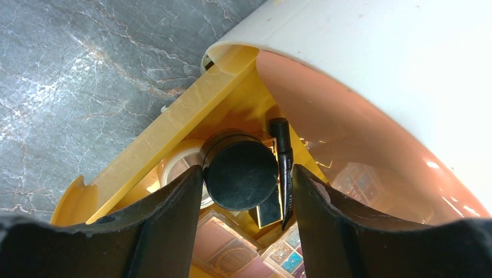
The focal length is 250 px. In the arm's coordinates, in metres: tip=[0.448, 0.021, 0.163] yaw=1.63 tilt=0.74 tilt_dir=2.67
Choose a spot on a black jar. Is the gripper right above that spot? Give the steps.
Black jar: at (239, 185)
Spot straight below the gripper: (246, 171)
Offset right in the image ≈ -0.007 m
Offset up in the image ≈ -0.006 m
Image right, in the arm's axes = (cos(yaw), sin(yaw)) = (cos(1.63), sin(1.63)) = (-0.059, 0.998)
Image up, in the arm's axes = (-sin(yaw), cos(yaw)) = (-0.998, -0.059)
Move = offset right * image right + offset up * image up = -0.007 * (-0.059, 0.998) + (-0.006) * (-0.998, -0.059) = (0.006, -0.007) m
New position = tip + move = (0.448, 0.021) + (0.006, -0.007) = (0.454, 0.014) m
Distance to move = sqrt(0.006^2 + (-0.007)^2) = 0.009 m
Lined up (within 0.02 m)? 0.009 < 0.02, so yes
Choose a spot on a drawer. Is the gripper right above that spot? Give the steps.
Drawer: at (169, 124)
Spot straight below the gripper: (246, 171)
Offset right in the image ≈ -0.040 m
Offset up in the image ≈ 0.030 m
Image right, in the arm's axes = (cos(yaw), sin(yaw)) = (cos(1.63), sin(1.63)) = (-0.059, 0.998)
Image up, in the arm's axes = (-sin(yaw), cos(yaw)) = (-0.998, -0.059)
Move = offset right * image right + offset up * image up = -0.040 * (-0.059, 0.998) + 0.030 * (-0.998, -0.059) = (-0.028, -0.042) m
New position = tip + move = (0.448, 0.021) + (-0.028, -0.042) = (0.420, -0.021) m
Distance to move = sqrt((-0.028)^2 + (-0.042)^2) = 0.050 m
Lined up (within 0.02 m)? 0.050 >= 0.02, so no
